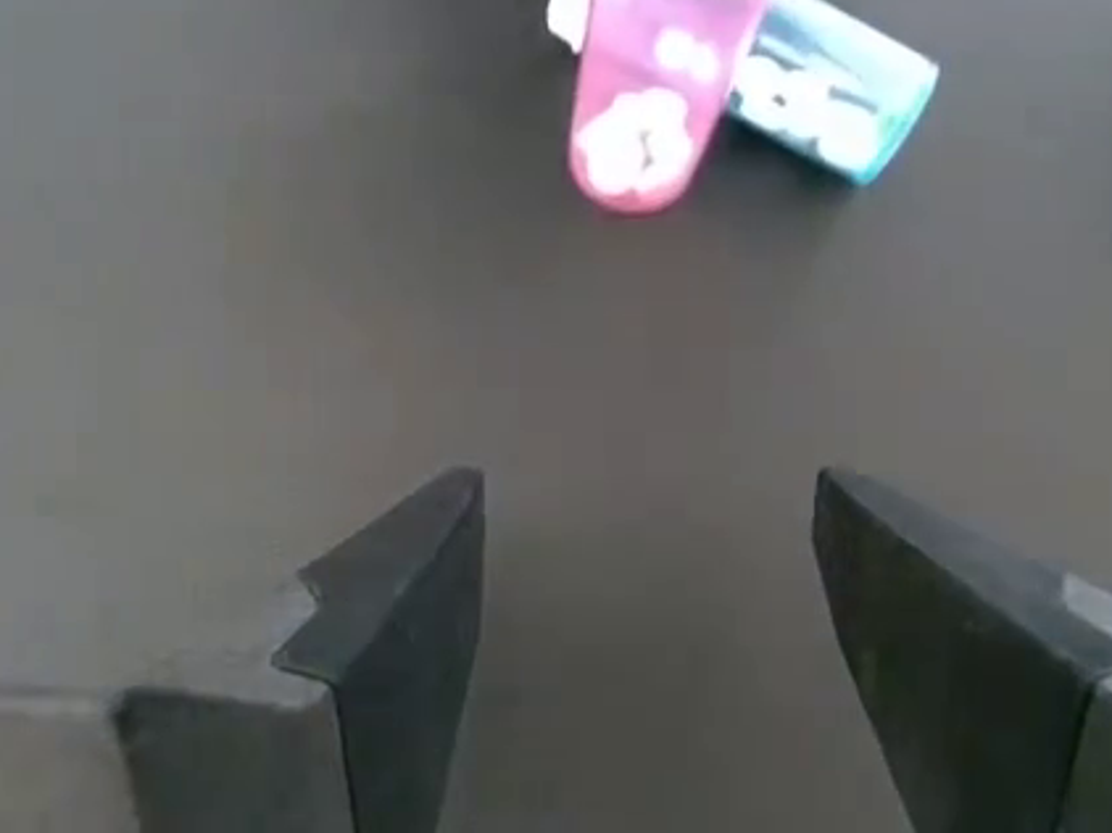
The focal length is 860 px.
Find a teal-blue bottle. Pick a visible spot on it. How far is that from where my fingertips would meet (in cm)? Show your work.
Where the fingertips would meet: pixel (647, 515), depth ≈ 11.0 cm
Teal-blue bottle: pixel (834, 98), depth ≈ 14.3 cm
Forward = object depth − fingertip depth = 14.3 − 11.0 = 3.3 cm
Right of the fingertips ≈ 3.4 cm
Down from the fingertips ≈ -6.4 cm
Straight-line distance = √(forward² + right² + down²) = √(3.3² + 3.4² + (-6.4)²) = 8.0 cm
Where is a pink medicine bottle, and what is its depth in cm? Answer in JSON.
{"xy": [646, 77], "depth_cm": 12.0}
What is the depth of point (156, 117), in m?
0.148
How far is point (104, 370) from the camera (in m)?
0.132
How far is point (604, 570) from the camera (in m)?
0.129
